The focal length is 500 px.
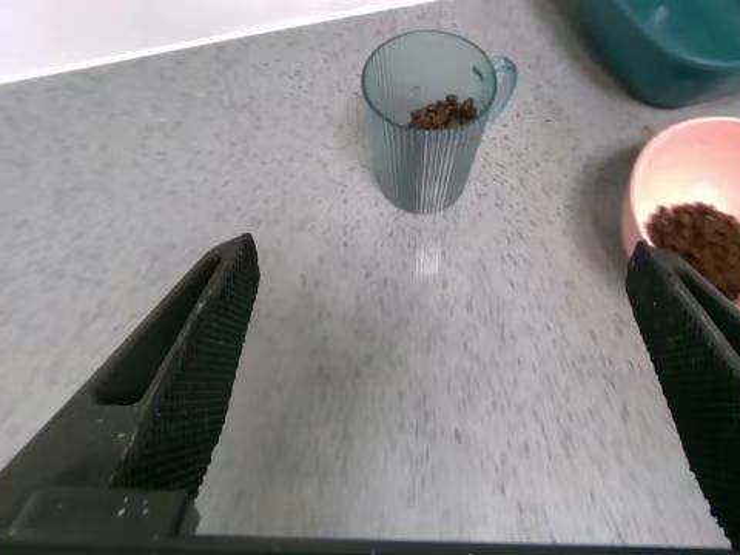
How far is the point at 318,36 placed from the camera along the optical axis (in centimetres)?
47.1

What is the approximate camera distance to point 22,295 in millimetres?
381

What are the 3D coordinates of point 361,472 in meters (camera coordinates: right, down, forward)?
(-0.005, 0.124, 0.317)

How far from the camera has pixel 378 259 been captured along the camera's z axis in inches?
14.80

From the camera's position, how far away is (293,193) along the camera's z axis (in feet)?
1.325

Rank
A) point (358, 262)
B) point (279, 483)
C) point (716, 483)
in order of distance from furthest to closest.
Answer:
point (358, 262)
point (279, 483)
point (716, 483)

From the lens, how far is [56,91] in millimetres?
459

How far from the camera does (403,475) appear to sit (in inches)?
12.41

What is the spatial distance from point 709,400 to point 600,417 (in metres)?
0.264

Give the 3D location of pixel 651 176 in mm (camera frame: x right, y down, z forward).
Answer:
(197, -71, 335)

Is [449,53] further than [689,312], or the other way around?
[449,53]

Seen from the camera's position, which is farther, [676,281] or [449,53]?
[449,53]

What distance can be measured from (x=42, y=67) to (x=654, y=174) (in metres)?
0.523

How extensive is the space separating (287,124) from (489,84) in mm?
189

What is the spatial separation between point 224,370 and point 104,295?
0.323 m

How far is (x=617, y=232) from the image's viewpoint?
37.4 centimetres

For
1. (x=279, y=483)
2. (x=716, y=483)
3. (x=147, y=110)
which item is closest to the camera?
(x=716, y=483)

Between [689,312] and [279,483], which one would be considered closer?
[689,312]

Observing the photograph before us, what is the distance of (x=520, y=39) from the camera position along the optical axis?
17.96 inches

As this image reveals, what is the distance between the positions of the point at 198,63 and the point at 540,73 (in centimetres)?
31.3

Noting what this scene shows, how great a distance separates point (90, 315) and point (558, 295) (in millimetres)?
341

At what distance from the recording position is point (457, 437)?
12.68 inches

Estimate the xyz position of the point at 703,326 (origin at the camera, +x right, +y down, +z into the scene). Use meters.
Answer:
(0.061, 0.009, 0.087)
